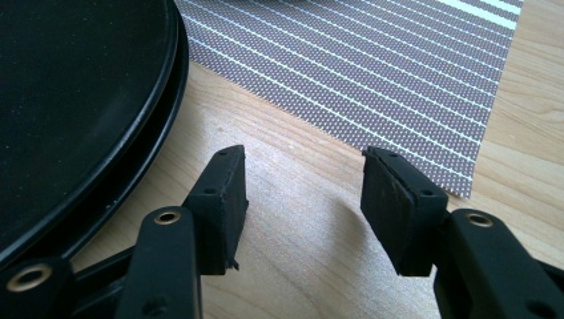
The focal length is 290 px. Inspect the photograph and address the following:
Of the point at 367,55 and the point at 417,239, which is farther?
the point at 367,55

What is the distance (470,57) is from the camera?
0.17 meters

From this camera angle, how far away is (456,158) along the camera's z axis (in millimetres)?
132

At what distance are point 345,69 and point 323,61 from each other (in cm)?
1.2

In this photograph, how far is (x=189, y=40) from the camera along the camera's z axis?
158mm

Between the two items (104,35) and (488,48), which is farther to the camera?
(488,48)

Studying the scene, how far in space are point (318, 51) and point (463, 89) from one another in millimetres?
82

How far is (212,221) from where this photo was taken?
0.225 feet

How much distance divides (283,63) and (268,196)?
0.256 ft

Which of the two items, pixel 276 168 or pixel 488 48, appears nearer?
pixel 276 168

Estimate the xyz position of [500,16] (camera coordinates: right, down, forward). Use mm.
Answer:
(153, -100, 200)

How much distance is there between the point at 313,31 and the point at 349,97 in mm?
54

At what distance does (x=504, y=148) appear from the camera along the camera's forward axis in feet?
0.45

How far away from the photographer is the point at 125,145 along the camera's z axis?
79mm

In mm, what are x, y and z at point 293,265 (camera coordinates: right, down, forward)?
(4, 37, 102)

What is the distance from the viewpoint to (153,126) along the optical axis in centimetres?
9.2

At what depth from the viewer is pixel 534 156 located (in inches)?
5.39

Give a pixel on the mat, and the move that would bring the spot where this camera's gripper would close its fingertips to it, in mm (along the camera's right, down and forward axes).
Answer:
(371, 65), offset (41, -59, 47)
